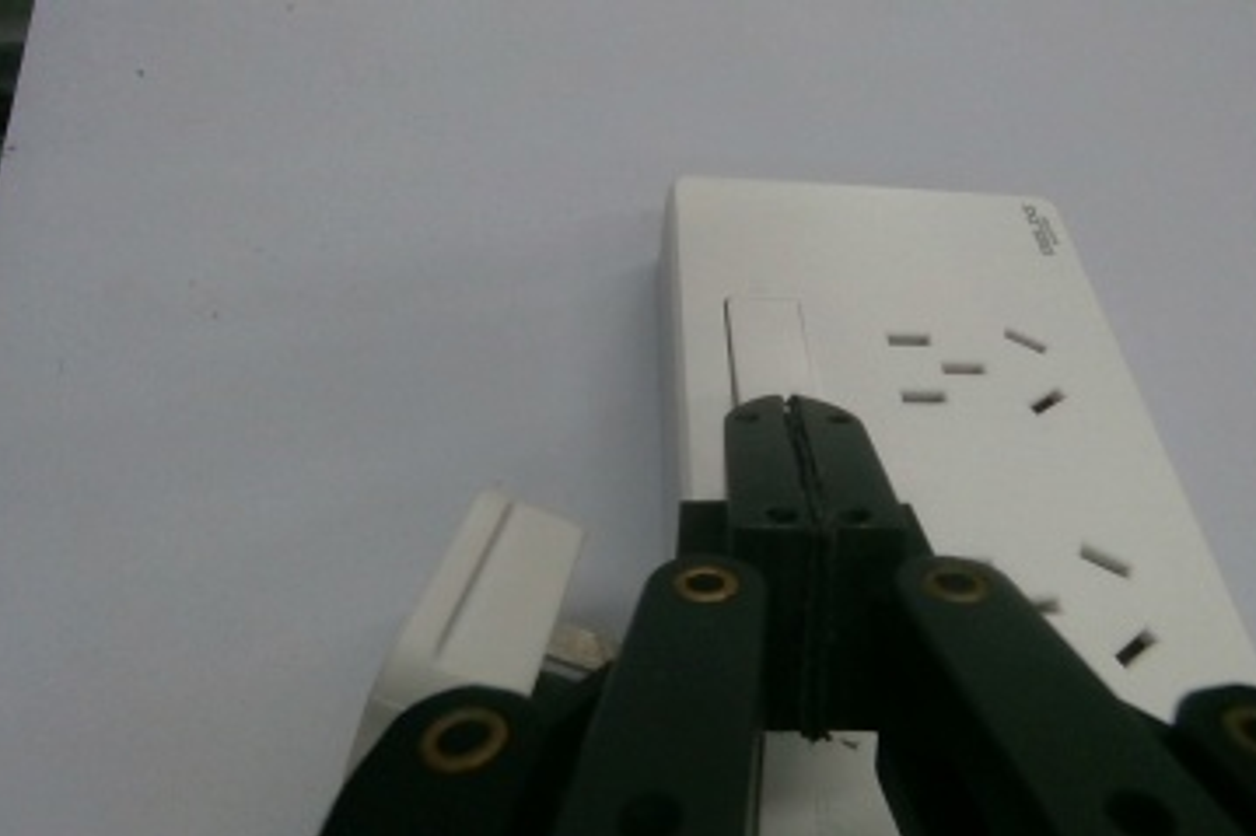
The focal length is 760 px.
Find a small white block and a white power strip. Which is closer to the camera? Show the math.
Small white block: at (474, 613), depth ≈ 8.8 cm
White power strip: at (942, 435), depth ≈ 12.9 cm
Compare the depths: 8.8 < 12.9
Closer to the camera: small white block
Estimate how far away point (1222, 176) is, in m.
0.22
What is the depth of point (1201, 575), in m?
0.12
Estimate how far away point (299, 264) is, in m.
0.16
